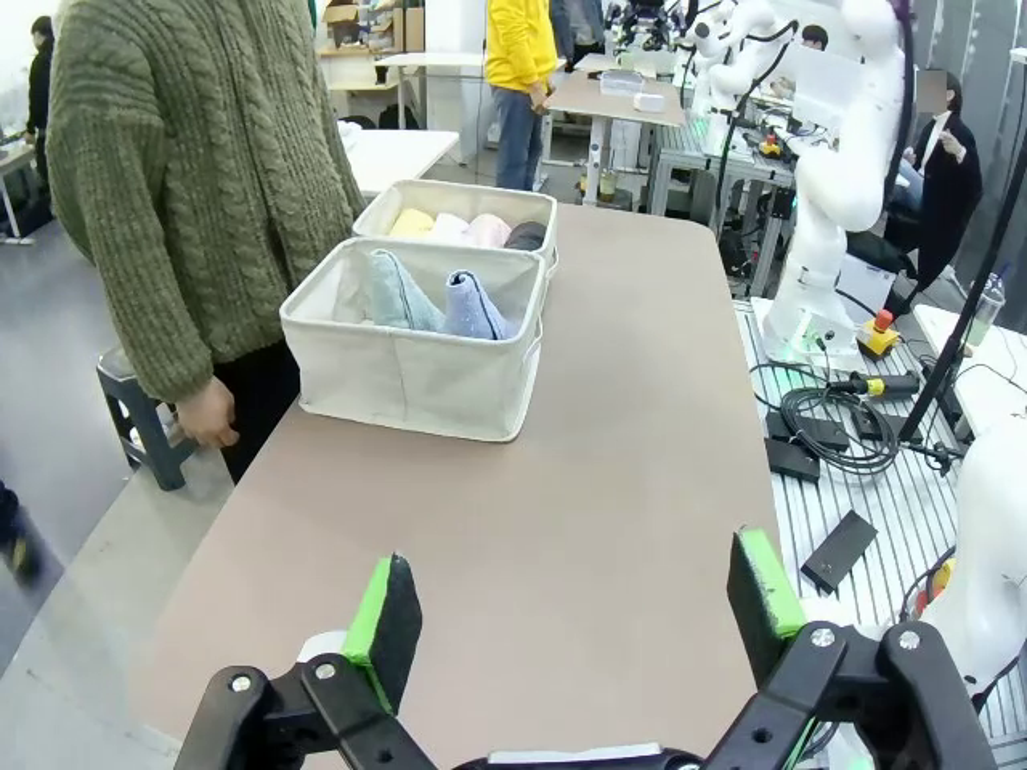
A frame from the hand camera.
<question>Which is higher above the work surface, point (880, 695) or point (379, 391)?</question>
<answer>point (880, 695)</answer>
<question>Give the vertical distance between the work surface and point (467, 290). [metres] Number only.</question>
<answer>0.183</answer>
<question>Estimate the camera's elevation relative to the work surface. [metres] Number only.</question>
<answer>0.474</answer>
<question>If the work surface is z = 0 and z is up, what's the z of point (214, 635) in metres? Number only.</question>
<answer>0.000</answer>
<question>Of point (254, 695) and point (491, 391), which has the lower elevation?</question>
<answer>point (491, 391)</answer>
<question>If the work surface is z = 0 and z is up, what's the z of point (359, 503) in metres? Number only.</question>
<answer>0.000</answer>
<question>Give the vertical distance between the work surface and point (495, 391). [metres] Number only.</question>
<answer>0.080</answer>
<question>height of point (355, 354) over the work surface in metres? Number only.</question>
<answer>0.105</answer>
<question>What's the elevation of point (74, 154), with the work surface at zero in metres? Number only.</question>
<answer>0.363</answer>
